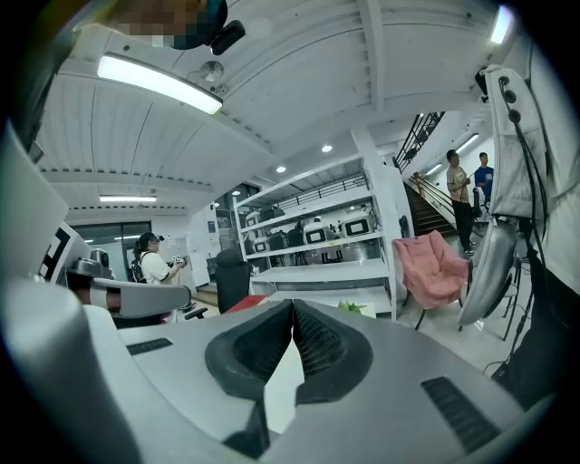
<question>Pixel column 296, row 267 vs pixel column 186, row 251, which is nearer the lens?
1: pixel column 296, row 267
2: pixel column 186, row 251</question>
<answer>1</answer>
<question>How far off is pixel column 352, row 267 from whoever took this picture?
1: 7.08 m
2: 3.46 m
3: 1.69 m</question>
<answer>3</answer>
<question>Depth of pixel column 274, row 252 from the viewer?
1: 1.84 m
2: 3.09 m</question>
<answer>1</answer>
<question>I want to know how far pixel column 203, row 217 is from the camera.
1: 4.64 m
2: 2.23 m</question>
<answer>1</answer>
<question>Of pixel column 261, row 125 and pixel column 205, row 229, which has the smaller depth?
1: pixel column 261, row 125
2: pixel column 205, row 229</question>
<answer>1</answer>
